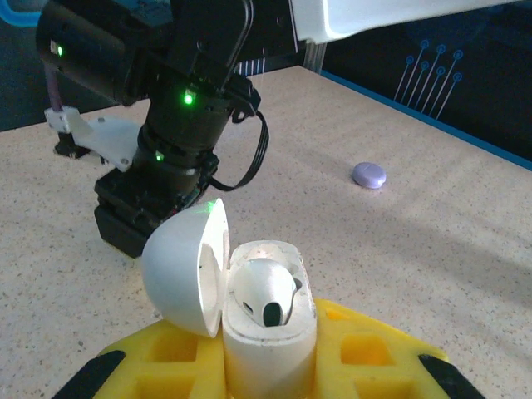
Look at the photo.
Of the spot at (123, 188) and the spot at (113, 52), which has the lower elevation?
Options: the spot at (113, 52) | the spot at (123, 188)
the spot at (123, 188)
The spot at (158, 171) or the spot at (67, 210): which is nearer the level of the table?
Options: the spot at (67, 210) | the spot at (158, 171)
the spot at (67, 210)
